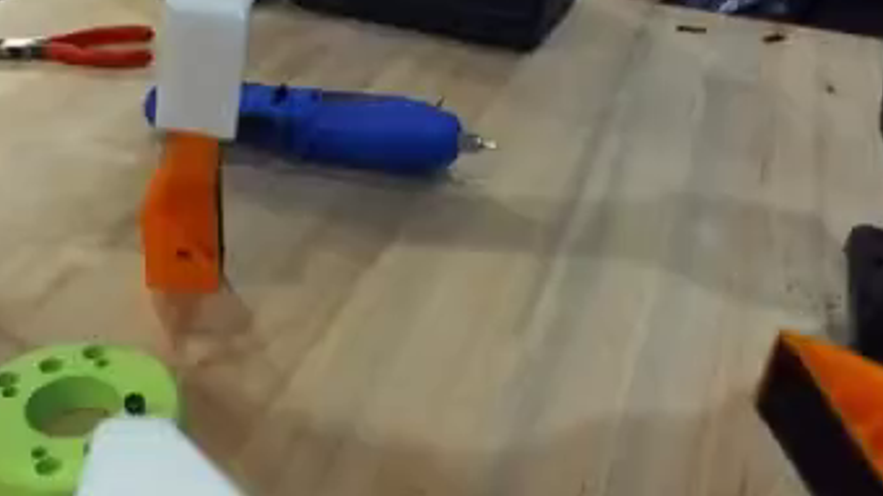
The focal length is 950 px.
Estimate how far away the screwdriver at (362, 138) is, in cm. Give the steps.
Physical size ≈ 4.6 cm
Edge pixels: (359, 168), (368, 94)
Apparent size = √((368 - 359)² + (168 - 94)²) = 75 px
Distance from the camera = focal length × physical size / apparent size = 950 × 4.6 / 75 = 58.3 cm
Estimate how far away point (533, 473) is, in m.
0.40
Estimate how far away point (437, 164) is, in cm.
58.8
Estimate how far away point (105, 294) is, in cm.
48.7
